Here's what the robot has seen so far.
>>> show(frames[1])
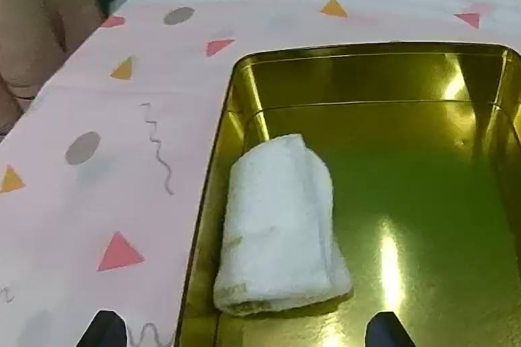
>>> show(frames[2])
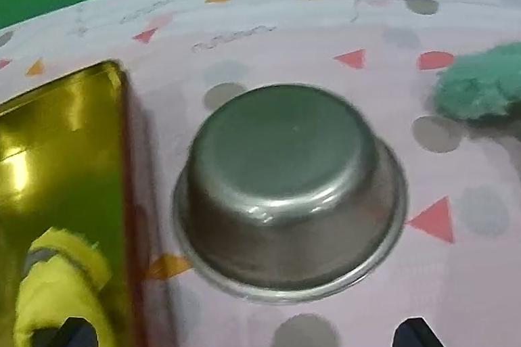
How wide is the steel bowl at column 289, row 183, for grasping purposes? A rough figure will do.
11 centimetres
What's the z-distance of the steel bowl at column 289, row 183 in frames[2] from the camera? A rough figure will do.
18 centimetres
